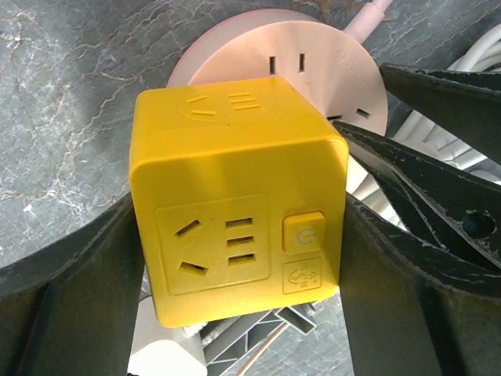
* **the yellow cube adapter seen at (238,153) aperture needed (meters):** 0.057
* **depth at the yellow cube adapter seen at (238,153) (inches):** 4.2
